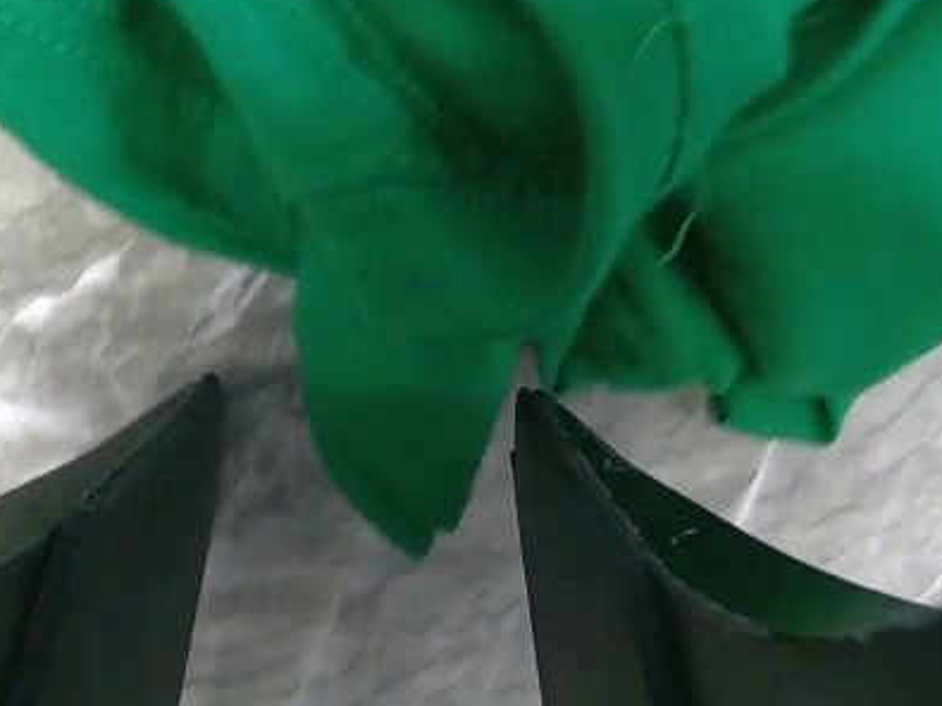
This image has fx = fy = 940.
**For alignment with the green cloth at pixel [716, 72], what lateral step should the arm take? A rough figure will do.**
Roughly 4 centimetres to the right for the green cloth at pixel [716, 72].

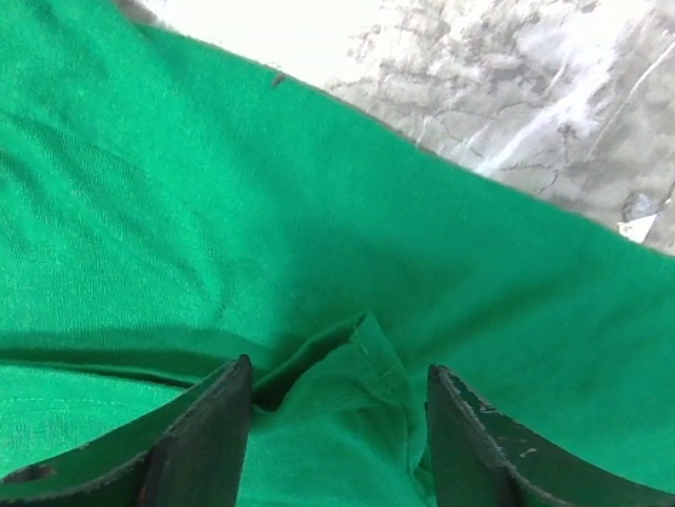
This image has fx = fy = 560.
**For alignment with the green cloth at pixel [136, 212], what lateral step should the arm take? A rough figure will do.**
Roughly 6 centimetres to the left for the green cloth at pixel [136, 212].

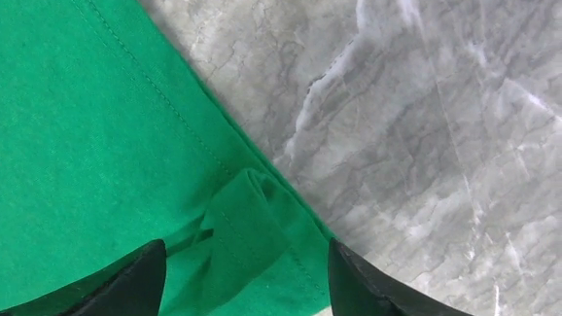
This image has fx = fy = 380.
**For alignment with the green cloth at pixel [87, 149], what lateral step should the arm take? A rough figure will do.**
Roughly 7 centimetres to the left for the green cloth at pixel [87, 149].

